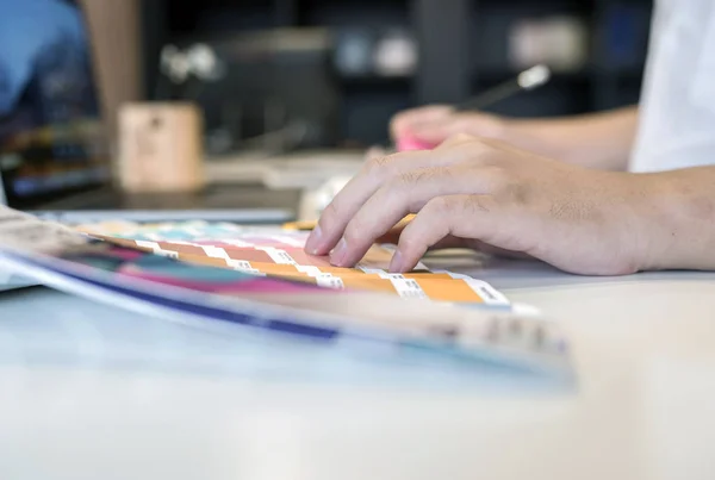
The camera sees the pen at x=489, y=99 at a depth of 73 centimeters.
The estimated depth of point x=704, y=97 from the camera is 48 centimeters.
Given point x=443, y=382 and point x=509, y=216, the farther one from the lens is point x=509, y=216.
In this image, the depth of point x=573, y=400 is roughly 30 centimeters.
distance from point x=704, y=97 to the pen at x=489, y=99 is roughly 26 centimeters
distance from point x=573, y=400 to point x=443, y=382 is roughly 4 centimeters
